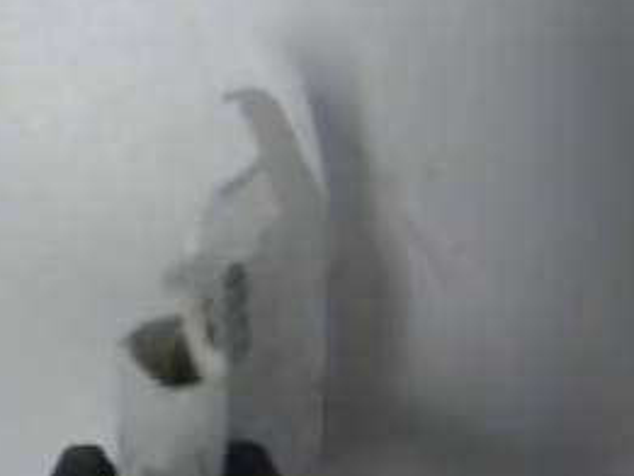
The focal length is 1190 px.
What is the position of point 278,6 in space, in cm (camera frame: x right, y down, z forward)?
(-0.4, -2.4, 12.3)

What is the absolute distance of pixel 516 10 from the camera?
0.403 feet

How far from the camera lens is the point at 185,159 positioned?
0.127 meters

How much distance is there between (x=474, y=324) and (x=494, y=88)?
25mm

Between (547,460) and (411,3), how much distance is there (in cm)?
5.2

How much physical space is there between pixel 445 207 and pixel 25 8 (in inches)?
1.92

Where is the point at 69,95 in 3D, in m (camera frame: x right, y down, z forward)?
(-0.026, -0.015, 0.126)

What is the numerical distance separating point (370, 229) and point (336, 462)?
27 mm

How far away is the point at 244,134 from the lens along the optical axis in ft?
0.406

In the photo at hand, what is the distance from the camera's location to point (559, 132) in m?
0.126

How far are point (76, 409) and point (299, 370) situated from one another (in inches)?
1.09

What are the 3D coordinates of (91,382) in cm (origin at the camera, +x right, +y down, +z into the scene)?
(-2.6, 1.6, 13.3)

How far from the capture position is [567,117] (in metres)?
0.125

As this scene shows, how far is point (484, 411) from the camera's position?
133 millimetres

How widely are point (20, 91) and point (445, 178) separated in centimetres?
4.6

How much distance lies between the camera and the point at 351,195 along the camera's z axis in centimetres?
12.7

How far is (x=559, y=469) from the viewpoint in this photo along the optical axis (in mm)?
134

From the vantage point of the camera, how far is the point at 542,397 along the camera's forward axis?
0.132 m
